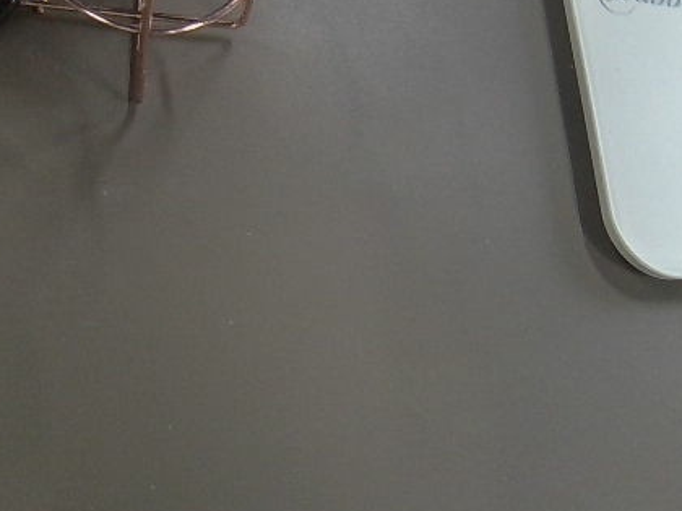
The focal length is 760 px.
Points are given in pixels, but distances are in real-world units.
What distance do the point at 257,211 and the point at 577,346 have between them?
16.5 cm

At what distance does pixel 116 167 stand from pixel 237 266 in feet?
0.218

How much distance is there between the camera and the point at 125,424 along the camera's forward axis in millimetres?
293

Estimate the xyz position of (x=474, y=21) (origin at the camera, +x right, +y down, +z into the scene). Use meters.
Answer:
(0.071, -0.124, 0.399)

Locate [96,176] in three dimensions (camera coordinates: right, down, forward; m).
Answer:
(-0.103, -0.033, 0.317)

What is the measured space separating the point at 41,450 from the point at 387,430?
13.8 centimetres

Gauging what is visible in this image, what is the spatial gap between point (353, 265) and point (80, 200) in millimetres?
120

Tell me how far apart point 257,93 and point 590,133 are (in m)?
0.173

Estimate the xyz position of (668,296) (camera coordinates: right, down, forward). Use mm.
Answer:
(167, 21, 387)

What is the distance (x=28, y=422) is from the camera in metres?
0.283

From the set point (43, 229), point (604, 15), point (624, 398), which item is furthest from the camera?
point (604, 15)

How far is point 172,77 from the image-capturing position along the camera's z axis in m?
0.340

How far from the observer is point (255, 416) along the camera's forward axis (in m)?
0.309

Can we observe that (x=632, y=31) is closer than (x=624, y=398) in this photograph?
No

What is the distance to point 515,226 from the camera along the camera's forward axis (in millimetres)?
371

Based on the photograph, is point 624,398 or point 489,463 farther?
point 624,398

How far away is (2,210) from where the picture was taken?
301 millimetres

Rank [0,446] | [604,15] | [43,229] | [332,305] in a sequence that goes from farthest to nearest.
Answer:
[604,15]
[332,305]
[43,229]
[0,446]

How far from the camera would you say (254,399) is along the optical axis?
310 mm

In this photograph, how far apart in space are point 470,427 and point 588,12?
9.65 inches

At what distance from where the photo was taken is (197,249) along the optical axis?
12.63 inches

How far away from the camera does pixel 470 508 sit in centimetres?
32.4

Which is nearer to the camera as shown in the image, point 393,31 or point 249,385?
point 249,385
